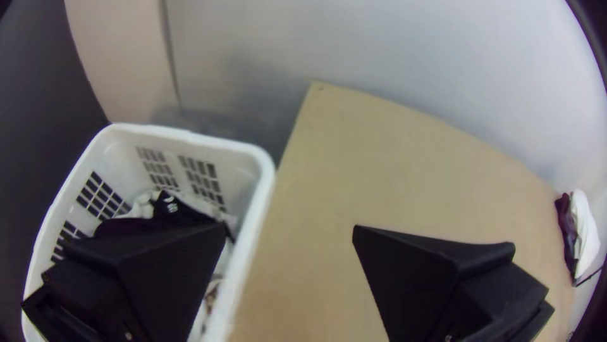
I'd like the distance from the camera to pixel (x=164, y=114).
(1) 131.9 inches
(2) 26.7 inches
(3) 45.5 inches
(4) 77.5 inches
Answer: (2) 26.7 inches
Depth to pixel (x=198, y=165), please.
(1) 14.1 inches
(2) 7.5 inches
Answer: (1) 14.1 inches
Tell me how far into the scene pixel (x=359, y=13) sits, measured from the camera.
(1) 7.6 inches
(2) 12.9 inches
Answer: (2) 12.9 inches
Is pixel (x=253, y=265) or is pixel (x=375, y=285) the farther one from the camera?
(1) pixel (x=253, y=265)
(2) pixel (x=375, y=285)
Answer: (1) pixel (x=253, y=265)
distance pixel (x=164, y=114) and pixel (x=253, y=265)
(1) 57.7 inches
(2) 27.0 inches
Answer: (2) 27.0 inches
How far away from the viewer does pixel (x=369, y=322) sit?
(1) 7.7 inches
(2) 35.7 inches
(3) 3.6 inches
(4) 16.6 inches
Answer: (1) 7.7 inches
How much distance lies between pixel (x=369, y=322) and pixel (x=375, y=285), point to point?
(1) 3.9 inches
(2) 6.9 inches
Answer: (2) 6.9 inches
